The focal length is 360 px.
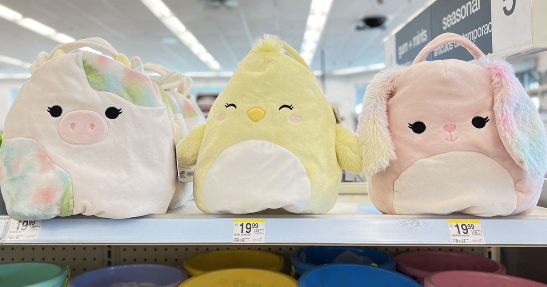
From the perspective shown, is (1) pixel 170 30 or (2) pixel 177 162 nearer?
(2) pixel 177 162

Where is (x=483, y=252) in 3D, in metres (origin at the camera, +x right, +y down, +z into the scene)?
(0.57, 0.30, 0.98)

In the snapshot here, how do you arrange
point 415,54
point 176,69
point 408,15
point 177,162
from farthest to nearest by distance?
1. point 176,69
2. point 408,15
3. point 415,54
4. point 177,162

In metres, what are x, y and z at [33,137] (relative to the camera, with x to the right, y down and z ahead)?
(-0.40, -0.01, 0.61)

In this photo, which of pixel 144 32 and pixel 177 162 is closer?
pixel 177 162

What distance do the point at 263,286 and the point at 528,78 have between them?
238 inches

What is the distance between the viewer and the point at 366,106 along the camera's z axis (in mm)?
672

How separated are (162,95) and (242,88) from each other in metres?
0.18

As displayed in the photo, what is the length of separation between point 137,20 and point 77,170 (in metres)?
4.97

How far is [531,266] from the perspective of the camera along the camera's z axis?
870 mm

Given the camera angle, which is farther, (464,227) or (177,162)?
(177,162)

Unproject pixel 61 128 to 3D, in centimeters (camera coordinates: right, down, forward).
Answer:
(-36, -3, 61)

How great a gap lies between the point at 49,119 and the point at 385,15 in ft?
16.8

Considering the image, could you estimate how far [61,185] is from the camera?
0.59m

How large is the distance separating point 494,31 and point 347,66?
8.24 meters

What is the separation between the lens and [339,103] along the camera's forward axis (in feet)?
34.1

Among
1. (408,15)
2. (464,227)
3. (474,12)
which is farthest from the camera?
(408,15)

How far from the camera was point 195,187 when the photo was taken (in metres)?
0.66

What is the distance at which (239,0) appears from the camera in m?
4.35

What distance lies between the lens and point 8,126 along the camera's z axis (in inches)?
24.3

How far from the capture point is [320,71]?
30.8 ft

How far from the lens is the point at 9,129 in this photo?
62cm

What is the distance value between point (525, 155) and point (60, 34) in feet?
21.4
